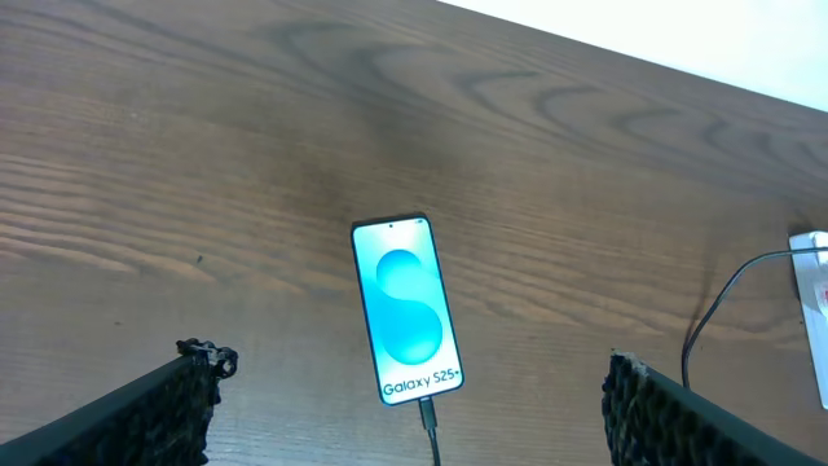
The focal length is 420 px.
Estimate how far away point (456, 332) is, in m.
0.390
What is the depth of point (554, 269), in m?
0.432
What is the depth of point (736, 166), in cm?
53.9
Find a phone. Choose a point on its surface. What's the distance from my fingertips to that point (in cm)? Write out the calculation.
Where the fingertips would meet: at (413, 382), depth ~ 9.5 cm
Phone: at (412, 341), depth ~ 36.9 cm
Ahead = object depth - fingertip depth = 36.9 - 9.5 = 27.4 cm
Right of the fingertips ~ -0.4 cm
Down from the fingertips ~ 6.0 cm
Total distance = sqrt(ahead**2 + right**2 + down**2) = sqrt(27.4**2 + (-0.4)**2 + 6.0**2) = 28.1 cm
